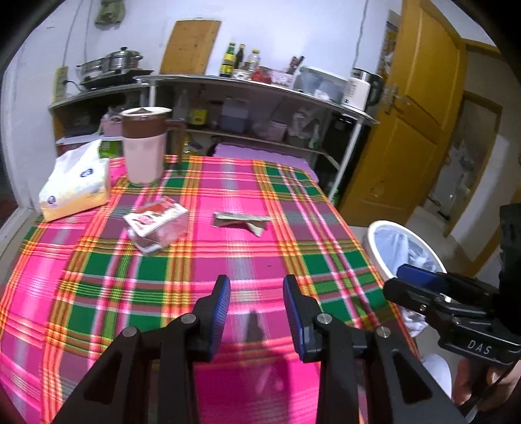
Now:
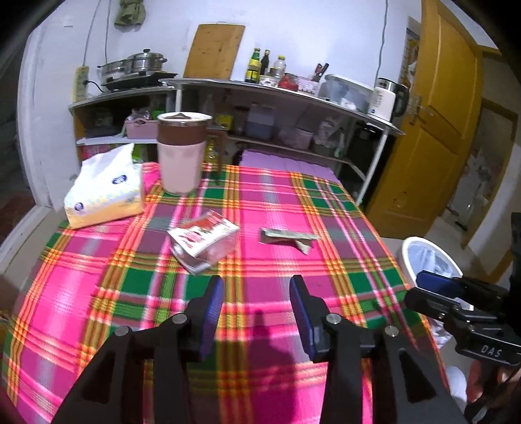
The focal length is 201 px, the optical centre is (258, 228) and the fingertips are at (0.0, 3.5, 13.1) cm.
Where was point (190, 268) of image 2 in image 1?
[142, 249]
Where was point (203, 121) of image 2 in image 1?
[162, 114]
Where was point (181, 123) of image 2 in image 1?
[142, 117]
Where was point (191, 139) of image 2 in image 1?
[151, 132]
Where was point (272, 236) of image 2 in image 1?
[223, 219]
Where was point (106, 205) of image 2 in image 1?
[75, 197]
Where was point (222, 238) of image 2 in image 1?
[170, 220]
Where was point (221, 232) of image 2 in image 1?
[171, 215]
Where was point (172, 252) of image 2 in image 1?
[128, 236]
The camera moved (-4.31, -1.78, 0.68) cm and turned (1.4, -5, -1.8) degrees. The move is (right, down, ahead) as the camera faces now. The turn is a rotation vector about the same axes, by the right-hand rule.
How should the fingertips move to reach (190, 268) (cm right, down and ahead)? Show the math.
In image 1: (142, 249)
Lens distortion: too large to triangulate
Depth ≈ 21.0 cm
Right of the camera ≈ -7.5 cm
Down from the camera ≈ 4.5 cm
From the fingertips = (right, down, depth) − fingertips = (-7.5, 4.5, 21.0) − (0.0, 3.5, 13.1) = (-7.5, 1.0, 7.9) cm
Between the fingers? no
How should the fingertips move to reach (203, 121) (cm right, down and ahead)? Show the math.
In image 1: (162, 114)
Lens distortion: too large to triangulate
Depth ≈ 27.2 cm
Right of the camera ≈ -8.6 cm
Down from the camera ≈ -16.6 cm
From the fingertips = (right, down, depth) − fingertips = (-8.6, -16.6, 27.2) − (0.0, 3.5, 13.1) = (-8.6, -20.1, 14.1) cm
Between the fingers? no
